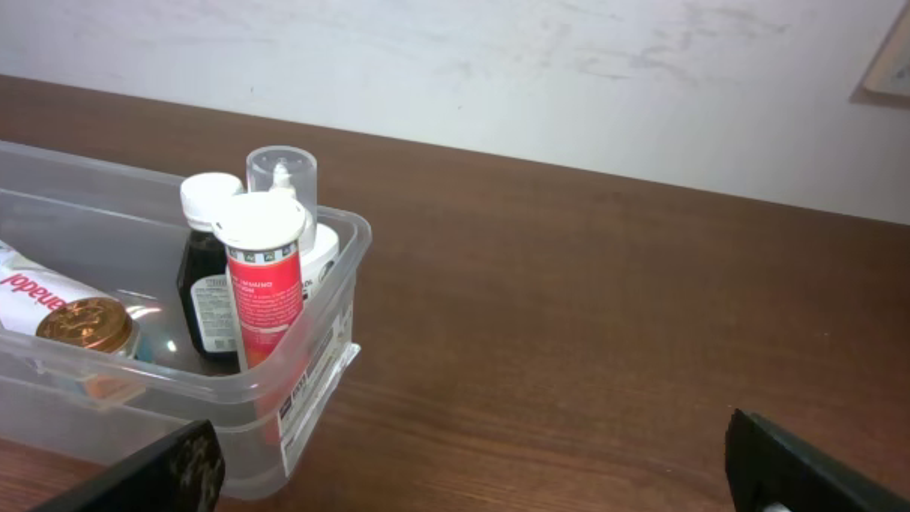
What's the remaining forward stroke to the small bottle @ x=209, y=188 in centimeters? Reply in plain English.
16.9 centimetres along the approach axis.
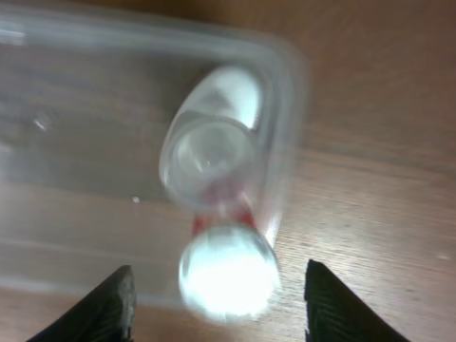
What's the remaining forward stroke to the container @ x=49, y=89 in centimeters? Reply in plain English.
15.7 centimetres along the approach axis.
